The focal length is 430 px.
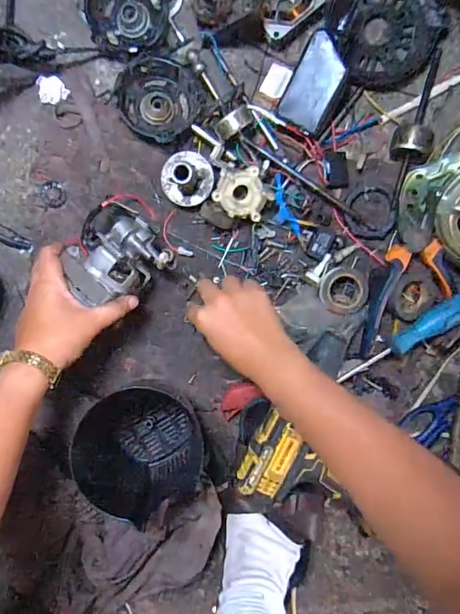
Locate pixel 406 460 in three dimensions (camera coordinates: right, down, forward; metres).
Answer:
(0.135, 0.117, 0.329)

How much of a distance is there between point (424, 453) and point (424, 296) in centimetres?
22.2

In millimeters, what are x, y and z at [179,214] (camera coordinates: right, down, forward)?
(-58, -107, 497)

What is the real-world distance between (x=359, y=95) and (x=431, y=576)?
0.47 m

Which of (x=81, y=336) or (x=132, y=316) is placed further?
(x=132, y=316)

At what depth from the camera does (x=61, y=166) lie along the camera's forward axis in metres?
0.49

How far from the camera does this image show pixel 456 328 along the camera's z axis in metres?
0.48

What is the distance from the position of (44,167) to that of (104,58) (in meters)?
0.14

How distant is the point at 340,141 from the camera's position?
50.2cm

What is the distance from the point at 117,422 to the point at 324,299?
27.5 centimetres

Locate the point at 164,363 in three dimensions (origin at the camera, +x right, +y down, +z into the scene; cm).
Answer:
(-7.8, 6.8, 51.8)

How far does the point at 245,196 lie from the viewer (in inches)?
18.30

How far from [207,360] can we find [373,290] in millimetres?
210

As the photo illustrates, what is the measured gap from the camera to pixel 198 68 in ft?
1.49

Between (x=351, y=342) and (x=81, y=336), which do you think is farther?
(x=351, y=342)

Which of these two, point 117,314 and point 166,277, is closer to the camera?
point 117,314

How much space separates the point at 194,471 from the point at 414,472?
0.27 metres

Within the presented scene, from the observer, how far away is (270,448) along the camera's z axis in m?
0.44

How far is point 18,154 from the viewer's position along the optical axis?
0.50 metres

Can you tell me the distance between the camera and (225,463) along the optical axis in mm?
517

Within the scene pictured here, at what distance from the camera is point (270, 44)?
489 mm
